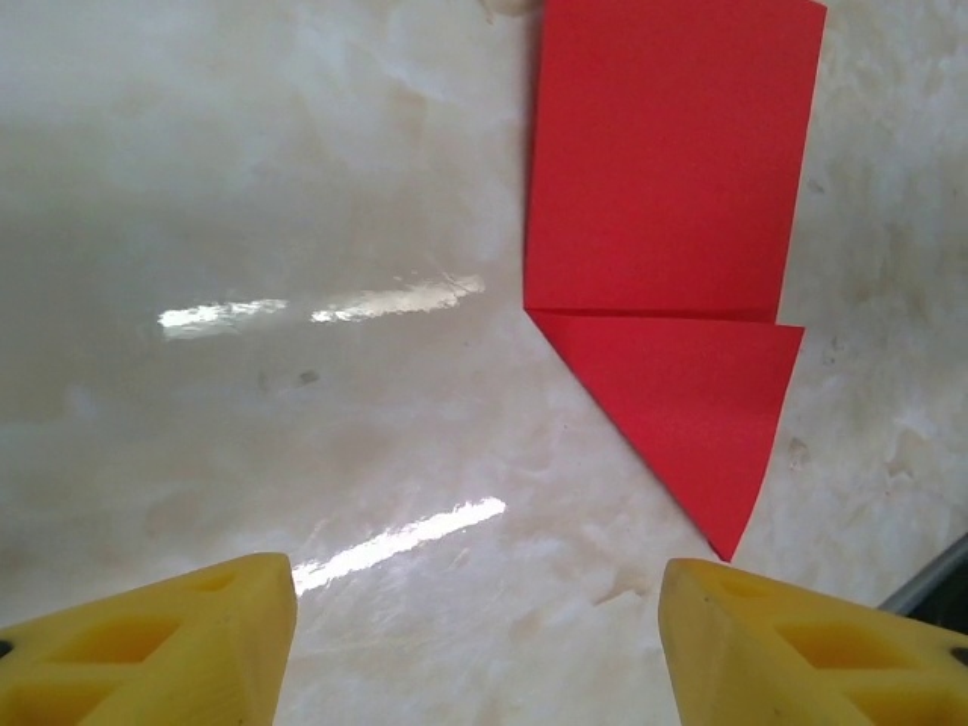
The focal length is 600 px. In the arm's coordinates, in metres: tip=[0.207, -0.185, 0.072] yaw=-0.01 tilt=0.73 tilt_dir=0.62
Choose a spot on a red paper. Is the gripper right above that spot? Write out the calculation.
Red paper: pixel (673, 102)
Spot straight below the gripper: (332, 500)
Offset right in the picture ≈ 0.094 m
Offset up in the picture ≈ 0.107 m
Picture right, in the arm's axes = (cos(yaw), sin(yaw)) = (cos(-0.01), sin(-0.01)) = (1.000, -0.010)
Picture up, in the arm's axes = (-sin(yaw), cos(yaw)) = (0.010, 1.000)
Move = offset right · picture right + offset up · picture up = 0.094 · (1.000, -0.010) + 0.107 · (0.010, 1.000) = (0.095, 0.106) m
New position = tip + move = (0.207, -0.185) + (0.095, 0.106) = (0.302, -0.079) m
Length of the move = √(0.095² + 0.106²) = 0.142 m
Lined up (within 0.02 m)? 0.142 ≥ 0.02, so no
